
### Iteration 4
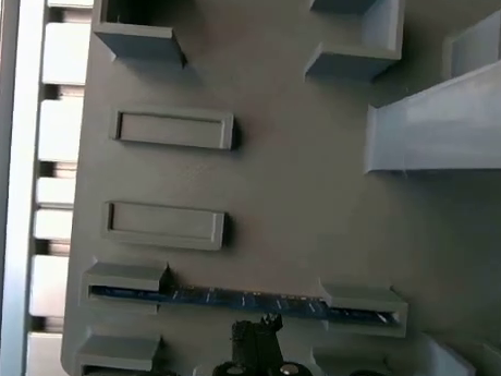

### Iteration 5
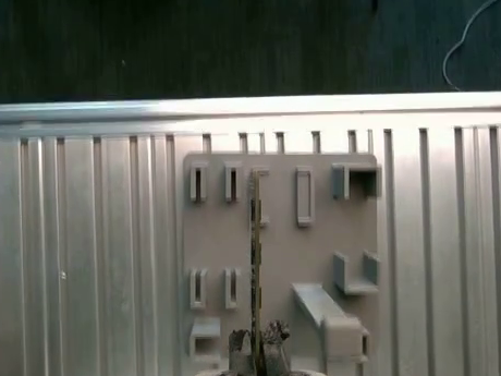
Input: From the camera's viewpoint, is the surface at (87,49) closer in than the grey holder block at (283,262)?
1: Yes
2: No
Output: 2
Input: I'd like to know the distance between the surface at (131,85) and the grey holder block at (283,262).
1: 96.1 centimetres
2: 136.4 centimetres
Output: 1
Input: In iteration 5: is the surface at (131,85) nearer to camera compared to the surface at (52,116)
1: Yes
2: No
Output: 2
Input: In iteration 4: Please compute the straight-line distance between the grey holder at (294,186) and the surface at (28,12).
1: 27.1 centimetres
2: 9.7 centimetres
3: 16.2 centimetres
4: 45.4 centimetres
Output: 3
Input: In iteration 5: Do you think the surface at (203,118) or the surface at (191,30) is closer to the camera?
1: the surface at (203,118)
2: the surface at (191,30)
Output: 1
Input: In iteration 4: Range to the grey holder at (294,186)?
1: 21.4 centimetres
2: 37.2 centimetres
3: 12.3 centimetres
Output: 1
